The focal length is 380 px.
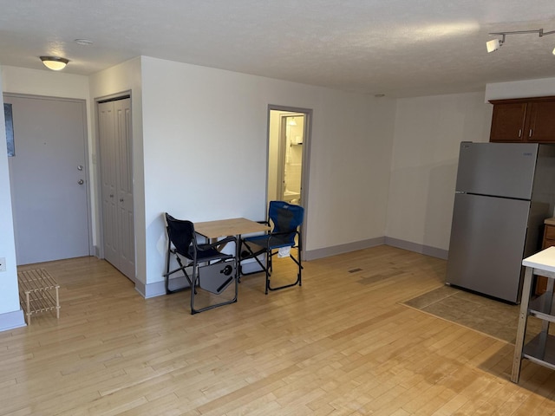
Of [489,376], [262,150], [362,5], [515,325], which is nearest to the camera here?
[362,5]

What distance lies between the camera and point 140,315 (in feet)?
11.8

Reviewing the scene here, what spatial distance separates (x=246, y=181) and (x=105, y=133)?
1.83 meters

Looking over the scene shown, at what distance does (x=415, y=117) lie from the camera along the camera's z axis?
604 centimetres

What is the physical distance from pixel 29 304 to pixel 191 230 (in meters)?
1.70

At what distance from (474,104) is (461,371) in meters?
3.83

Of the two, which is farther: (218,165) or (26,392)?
(218,165)

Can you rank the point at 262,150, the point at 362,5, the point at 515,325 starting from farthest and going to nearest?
the point at 262,150 > the point at 515,325 > the point at 362,5

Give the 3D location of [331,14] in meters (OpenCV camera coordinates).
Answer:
(0.33, -1.18, 2.34)

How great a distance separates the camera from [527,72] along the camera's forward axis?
12.8ft

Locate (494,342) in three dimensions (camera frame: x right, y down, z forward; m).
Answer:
(1.87, 1.16, 3.32)

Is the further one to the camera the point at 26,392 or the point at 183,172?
the point at 183,172

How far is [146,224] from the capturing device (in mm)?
3904

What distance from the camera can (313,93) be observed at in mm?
5152

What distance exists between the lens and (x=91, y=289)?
4148mm

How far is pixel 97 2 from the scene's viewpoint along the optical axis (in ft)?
7.34

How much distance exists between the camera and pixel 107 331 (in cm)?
329

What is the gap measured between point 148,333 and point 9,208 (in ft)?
5.04

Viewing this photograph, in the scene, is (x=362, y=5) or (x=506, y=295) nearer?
(x=362, y=5)

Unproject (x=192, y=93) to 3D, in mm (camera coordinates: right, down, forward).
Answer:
(-881, -1198, 4012)

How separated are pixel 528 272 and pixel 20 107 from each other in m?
5.42

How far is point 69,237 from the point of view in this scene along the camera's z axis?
16.8ft

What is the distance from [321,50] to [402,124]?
346 centimetres
